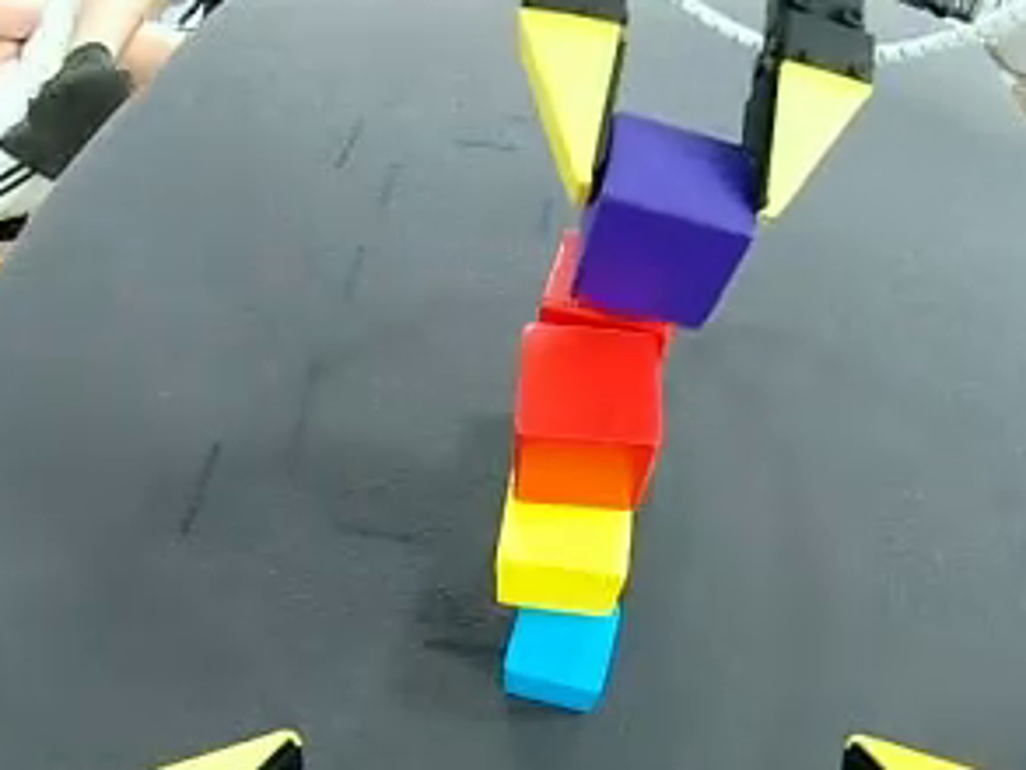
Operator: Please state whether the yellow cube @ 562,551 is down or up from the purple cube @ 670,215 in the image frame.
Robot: down
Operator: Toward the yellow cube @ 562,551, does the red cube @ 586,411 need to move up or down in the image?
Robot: down
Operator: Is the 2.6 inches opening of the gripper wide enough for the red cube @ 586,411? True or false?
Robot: True
